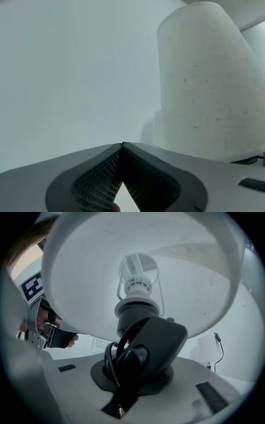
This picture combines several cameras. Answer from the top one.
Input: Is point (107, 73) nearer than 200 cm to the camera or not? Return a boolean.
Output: True
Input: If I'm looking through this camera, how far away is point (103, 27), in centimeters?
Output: Approx. 69.4 cm.
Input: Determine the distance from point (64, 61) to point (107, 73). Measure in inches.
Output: Approx. 9.1 in.
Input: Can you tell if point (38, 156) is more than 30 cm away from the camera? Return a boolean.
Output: True
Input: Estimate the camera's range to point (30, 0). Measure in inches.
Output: Approx. 17.4 in.
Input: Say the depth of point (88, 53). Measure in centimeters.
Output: Approx. 63.5 cm.
